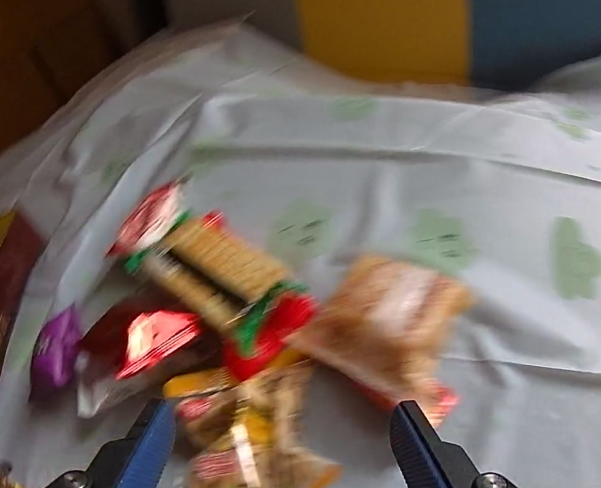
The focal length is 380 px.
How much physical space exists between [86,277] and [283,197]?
0.567 feet

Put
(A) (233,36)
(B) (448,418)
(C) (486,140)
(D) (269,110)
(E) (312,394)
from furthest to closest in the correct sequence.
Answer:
(A) (233,36) > (D) (269,110) > (C) (486,140) > (E) (312,394) > (B) (448,418)

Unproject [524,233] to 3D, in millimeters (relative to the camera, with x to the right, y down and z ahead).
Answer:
(148, -12, 224)

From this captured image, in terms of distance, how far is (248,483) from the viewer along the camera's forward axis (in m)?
0.129

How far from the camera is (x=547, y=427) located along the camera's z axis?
14.5 cm

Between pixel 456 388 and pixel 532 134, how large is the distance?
245 millimetres

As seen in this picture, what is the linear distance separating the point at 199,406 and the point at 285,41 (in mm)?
873

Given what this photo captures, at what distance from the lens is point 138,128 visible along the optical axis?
1.404ft

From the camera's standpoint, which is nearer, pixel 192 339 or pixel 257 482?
pixel 257 482

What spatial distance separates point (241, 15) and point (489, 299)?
2.901 ft

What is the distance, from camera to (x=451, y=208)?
0.248m

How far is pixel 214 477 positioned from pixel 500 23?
34.17 inches

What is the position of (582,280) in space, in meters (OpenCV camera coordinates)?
(0.179, 0.015, 0.193)

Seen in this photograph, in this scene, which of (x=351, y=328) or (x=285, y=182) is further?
(x=285, y=182)

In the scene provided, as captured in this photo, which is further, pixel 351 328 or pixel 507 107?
pixel 507 107

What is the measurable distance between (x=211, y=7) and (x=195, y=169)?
74.0 cm

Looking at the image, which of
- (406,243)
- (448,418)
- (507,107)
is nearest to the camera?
(448,418)

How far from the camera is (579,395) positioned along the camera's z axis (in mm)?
151

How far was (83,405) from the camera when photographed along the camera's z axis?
17.9 centimetres

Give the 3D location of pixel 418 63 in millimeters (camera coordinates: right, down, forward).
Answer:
(261, -407, 755)

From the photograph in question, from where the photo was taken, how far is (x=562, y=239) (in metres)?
0.215

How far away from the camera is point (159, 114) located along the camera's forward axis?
438mm

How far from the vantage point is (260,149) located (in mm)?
325
